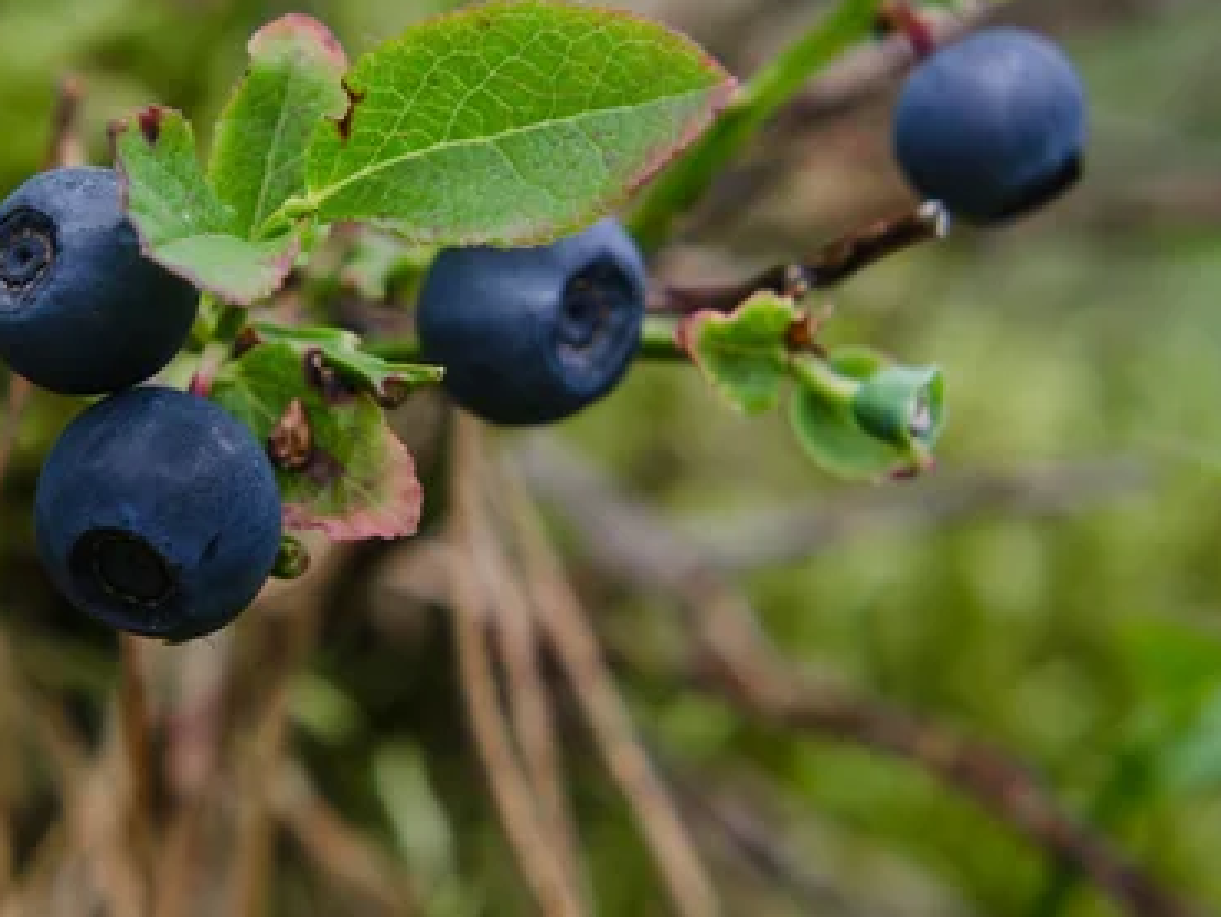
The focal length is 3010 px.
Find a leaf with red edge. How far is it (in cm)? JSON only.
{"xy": [322, 445], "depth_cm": 10.7}
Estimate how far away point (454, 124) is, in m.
0.104
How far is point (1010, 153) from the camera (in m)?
0.122
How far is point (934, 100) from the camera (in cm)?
12.4
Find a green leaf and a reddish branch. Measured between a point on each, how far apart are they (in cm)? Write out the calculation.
Green leaf: at (511, 124), depth ≈ 10.4 cm
Reddish branch: at (815, 266), depth ≈ 12.0 cm
Difference across the image ≈ 1.4 cm
Depth difference = 12.0 - 10.4 = 1.6 cm
Straight-line distance = √(difference across the image² + depth difference²) = √(1.4² + 1.6²) = 2.1 cm
